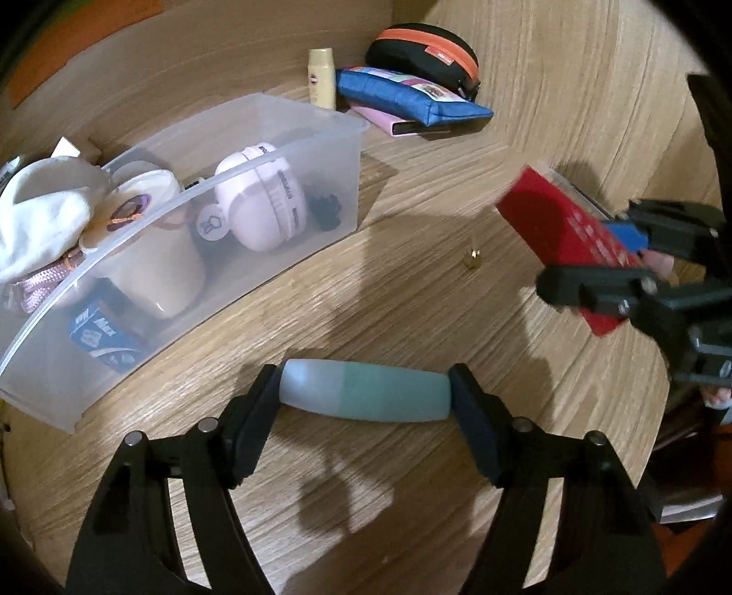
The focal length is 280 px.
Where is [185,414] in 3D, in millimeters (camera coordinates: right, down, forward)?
(-84, 55, 103)

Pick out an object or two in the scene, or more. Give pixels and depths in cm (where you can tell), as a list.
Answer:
- pale teal tube [366,396]: 9.7 cm
- clear plastic bin [293,256]

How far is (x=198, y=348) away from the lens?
123 millimetres

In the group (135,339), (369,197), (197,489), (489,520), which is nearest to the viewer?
(197,489)

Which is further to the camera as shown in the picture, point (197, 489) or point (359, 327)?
point (359, 327)

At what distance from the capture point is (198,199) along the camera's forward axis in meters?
0.082

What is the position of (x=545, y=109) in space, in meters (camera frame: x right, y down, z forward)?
(0.203, -0.213, 0.217)

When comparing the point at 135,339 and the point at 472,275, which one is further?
the point at 472,275

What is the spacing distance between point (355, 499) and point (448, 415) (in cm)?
5.1

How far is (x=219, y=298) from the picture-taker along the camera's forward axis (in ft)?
0.423

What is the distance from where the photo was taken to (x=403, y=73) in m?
0.242

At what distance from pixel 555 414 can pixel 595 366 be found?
4.3 cm

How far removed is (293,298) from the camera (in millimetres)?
142

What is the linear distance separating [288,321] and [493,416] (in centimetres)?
10.0

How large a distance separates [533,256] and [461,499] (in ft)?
0.491

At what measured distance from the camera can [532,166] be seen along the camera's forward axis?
0.797 feet

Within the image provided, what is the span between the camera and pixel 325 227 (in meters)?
0.145

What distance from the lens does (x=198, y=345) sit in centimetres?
12.4
